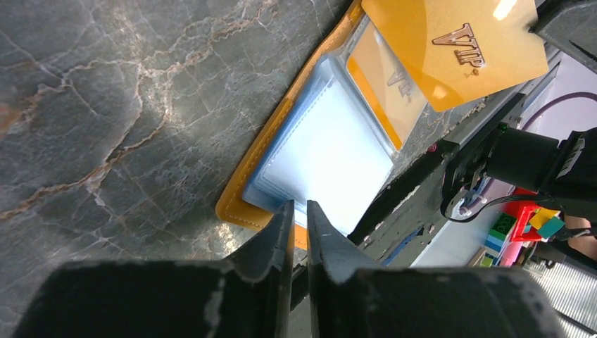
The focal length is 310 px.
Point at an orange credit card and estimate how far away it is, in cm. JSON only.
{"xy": [467, 49], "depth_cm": 13.7}
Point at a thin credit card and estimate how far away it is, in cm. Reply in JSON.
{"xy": [391, 91], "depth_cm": 16.4}
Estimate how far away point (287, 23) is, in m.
0.118
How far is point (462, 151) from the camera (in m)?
0.318
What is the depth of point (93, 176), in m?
0.091
